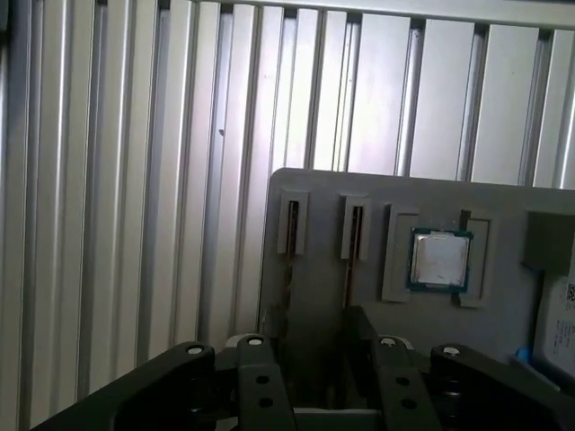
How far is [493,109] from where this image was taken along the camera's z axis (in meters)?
0.22

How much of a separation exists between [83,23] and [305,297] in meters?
0.22

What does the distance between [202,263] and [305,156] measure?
97mm

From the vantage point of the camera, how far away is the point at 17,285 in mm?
239

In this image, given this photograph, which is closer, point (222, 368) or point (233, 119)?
point (222, 368)

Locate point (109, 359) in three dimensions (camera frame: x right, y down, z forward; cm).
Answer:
(-12.3, 9.6, 24.1)

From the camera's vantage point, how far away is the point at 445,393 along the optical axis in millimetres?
109

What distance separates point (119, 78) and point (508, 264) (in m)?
0.27

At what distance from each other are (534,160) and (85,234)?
293 mm

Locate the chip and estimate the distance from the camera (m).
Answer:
[441,259], 0.208 m

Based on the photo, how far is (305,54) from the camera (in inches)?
8.66

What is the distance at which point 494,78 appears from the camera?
217mm

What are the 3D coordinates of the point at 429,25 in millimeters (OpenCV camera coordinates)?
(87, -119, 216)

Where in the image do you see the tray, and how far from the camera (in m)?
[323, 233], 0.218 m

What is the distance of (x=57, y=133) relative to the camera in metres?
0.23

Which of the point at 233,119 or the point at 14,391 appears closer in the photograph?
the point at 233,119

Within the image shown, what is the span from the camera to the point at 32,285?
0.24m

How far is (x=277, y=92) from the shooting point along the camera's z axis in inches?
8.77

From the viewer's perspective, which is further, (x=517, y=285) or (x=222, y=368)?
(x=517, y=285)
